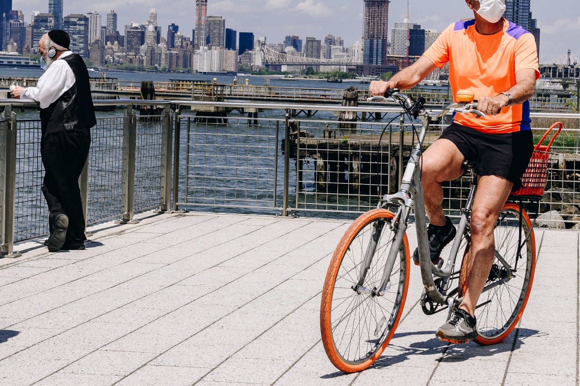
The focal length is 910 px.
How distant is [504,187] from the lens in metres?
4.63

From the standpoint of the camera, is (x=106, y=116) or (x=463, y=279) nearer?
(x=463, y=279)

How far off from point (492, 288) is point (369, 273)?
39.6 inches

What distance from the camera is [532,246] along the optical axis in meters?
5.20

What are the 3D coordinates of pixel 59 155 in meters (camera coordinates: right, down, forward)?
(-1.91, -0.31, 7.48)

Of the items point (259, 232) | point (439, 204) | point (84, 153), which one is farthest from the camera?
point (259, 232)

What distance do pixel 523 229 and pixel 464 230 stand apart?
1.89ft

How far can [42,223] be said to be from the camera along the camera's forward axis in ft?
26.3

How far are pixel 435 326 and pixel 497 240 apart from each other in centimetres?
73

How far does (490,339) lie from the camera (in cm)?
501

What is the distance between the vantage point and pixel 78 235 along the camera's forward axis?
764 centimetres

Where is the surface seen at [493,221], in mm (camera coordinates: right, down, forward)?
(1011, 140, 4617)

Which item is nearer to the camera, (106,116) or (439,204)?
(439,204)

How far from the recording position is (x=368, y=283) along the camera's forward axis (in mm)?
4303

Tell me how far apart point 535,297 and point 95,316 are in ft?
9.83

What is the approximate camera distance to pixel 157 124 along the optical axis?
9.76m

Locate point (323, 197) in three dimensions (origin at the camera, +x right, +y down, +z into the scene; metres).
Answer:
(1.09, 0.16, 29.65)

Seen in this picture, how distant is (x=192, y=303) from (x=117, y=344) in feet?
3.68

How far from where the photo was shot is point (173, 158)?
10111mm

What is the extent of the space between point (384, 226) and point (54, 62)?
165 inches

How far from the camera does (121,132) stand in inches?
354

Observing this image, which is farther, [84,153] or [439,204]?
[84,153]

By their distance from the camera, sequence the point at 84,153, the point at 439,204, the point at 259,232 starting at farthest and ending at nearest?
the point at 259,232 → the point at 84,153 → the point at 439,204
